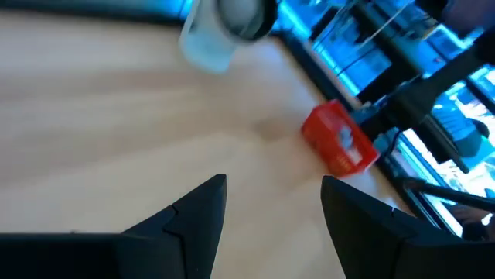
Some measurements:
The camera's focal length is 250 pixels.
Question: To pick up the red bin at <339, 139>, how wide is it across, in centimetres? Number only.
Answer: 14.8

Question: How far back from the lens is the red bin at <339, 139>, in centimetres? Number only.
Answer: 47.6

